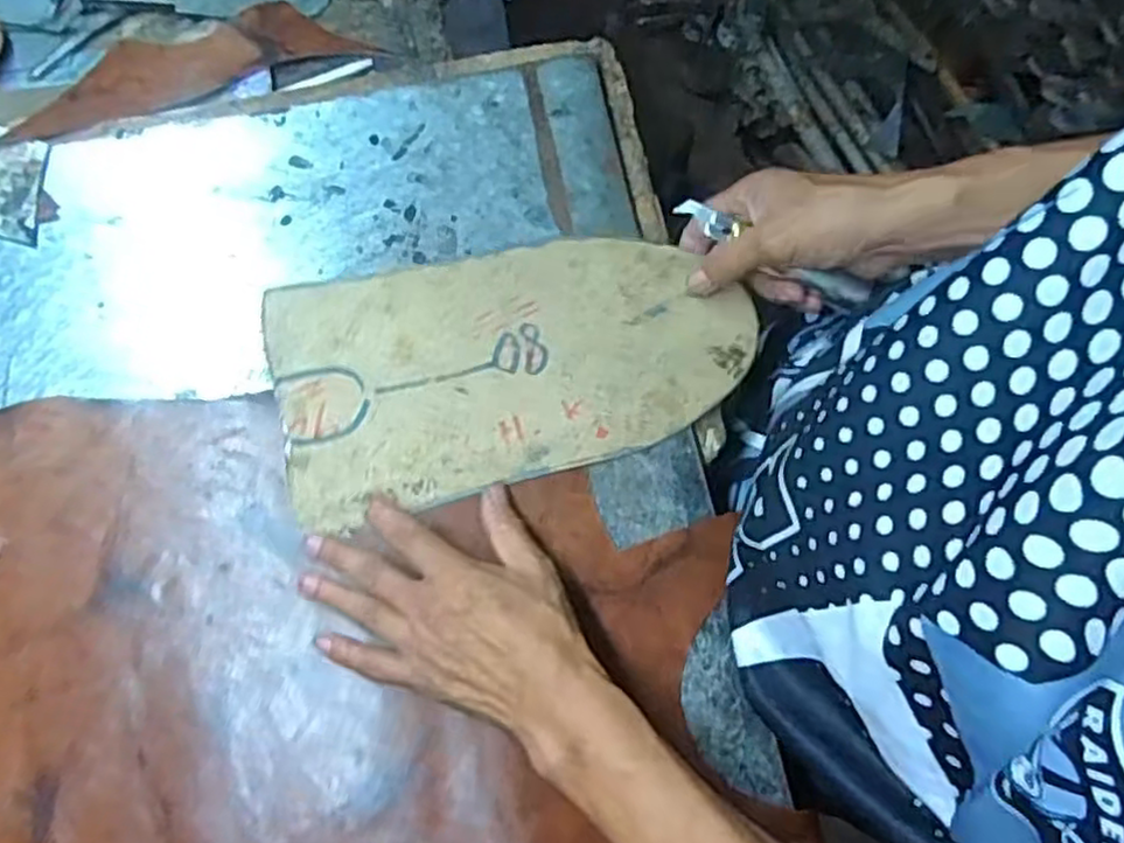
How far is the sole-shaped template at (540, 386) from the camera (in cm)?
50.1
